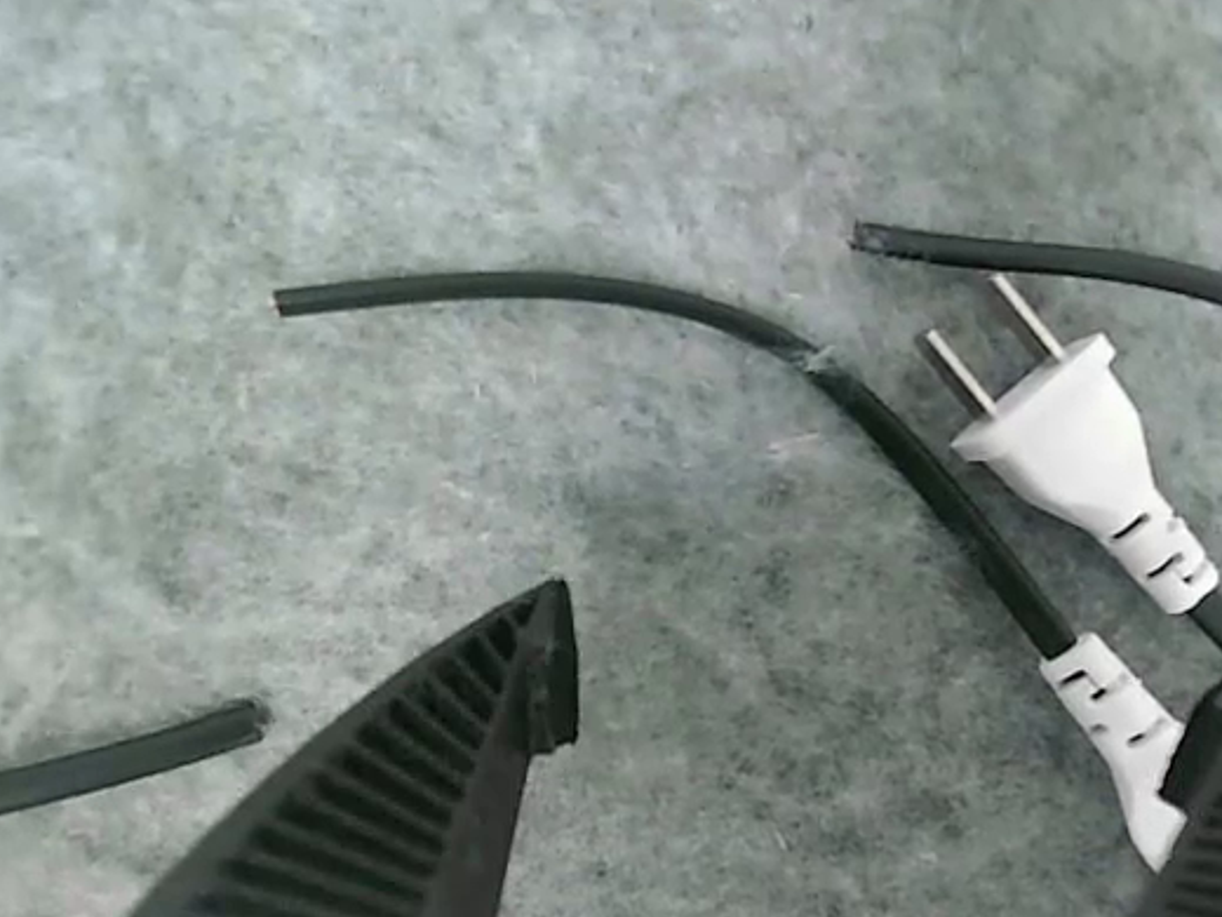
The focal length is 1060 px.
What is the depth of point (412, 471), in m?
0.145
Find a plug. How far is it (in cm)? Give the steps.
Pixel: (1065, 436)
Edge pixels: (1037, 505), (1125, 389)
Size in pixels = √((1125 - 1037)² + (505 - 389)²) = 146 px
Actual size ≈ 2.0 cm
Depth = focal length · actual size / size in pixels = 1060 · 2.0 / 146 = 14.5 cm
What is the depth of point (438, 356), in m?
0.147
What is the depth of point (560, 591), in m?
0.125
